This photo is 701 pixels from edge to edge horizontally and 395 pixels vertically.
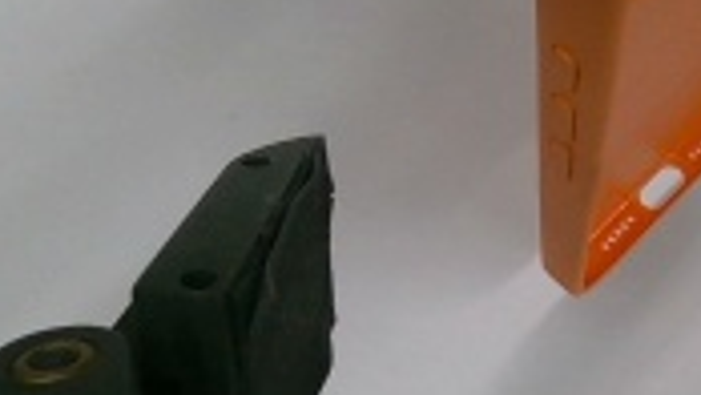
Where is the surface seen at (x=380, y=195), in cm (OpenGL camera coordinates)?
(0.9, 0.1, -23.5)

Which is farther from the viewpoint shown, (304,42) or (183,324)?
(304,42)

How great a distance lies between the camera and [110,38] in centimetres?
24.0

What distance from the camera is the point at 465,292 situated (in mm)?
232

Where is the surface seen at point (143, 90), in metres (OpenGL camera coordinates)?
(-0.052, 0.028, -0.238)

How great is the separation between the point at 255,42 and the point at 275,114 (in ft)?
0.067

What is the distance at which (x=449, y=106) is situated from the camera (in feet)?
0.785

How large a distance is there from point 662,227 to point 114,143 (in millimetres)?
148

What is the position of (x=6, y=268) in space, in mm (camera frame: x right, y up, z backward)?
(-83, -17, -231)

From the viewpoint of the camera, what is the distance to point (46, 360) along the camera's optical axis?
0.077 meters

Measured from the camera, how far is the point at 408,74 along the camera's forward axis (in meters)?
0.240

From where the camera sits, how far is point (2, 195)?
233 millimetres

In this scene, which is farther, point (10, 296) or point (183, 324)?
point (10, 296)

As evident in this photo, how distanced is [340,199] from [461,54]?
0.172 ft

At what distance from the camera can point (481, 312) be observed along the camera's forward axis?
0.760 ft

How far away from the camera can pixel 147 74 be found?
0.783 feet

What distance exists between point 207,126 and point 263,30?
1.18 inches

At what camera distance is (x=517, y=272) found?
0.765 ft

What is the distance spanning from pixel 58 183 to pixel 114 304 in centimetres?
3.4
